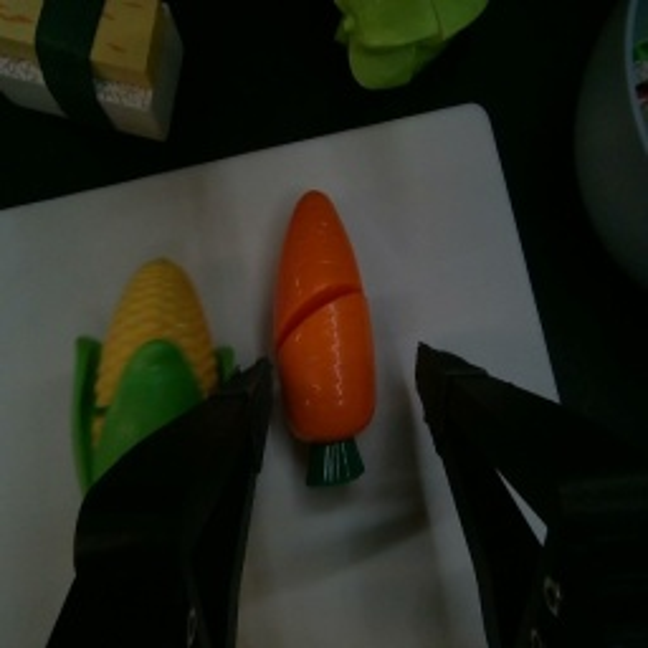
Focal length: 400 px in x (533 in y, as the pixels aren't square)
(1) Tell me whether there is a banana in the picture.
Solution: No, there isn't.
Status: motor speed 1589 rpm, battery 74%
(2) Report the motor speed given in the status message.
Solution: The motor speed is 1589 rpm.
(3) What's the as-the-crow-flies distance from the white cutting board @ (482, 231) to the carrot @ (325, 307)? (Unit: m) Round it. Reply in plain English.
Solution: Around 0.08 m, point to point.
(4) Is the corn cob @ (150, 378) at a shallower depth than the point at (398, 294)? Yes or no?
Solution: Yes
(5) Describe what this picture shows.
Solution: A black gripper is positioned over a white board holding a toy carrot and a toy corn cob, with other toy food and part of a bowl-like container around it on a dark surface.
